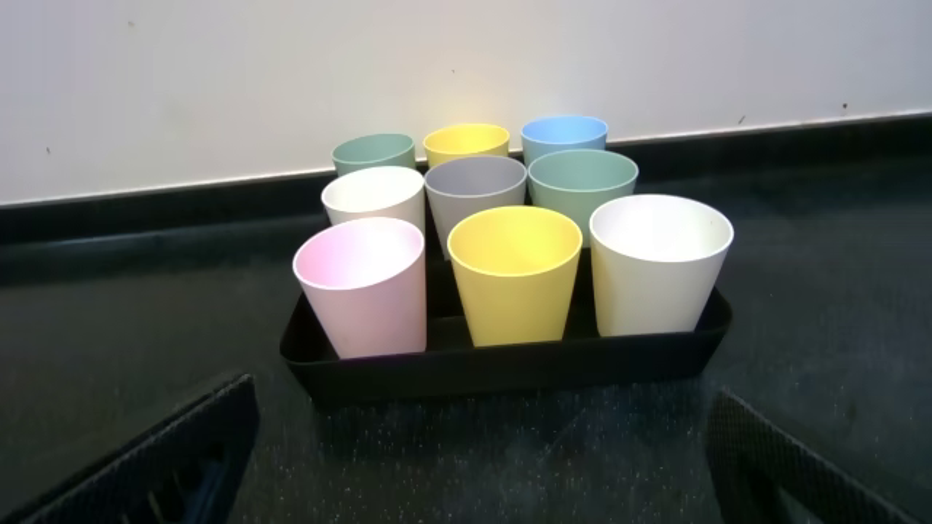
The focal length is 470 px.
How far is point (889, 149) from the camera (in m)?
0.601
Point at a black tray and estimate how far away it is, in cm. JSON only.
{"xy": [580, 361], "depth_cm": 31.3}
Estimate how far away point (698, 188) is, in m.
0.584
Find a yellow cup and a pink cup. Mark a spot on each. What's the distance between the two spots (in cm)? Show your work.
Yellow cup: at (516, 242), depth ≈ 36.6 cm
Pink cup: at (357, 267), depth ≈ 35.8 cm
Gap across the image ≈ 12.3 cm
Depth gap = 36.6 − 35.8 = 0.8 cm
Straight-line distance = √(gap across the image² + depth gap²) = √(12.3² + 0.8²) = 12.3 cm
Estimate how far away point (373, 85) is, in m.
0.569
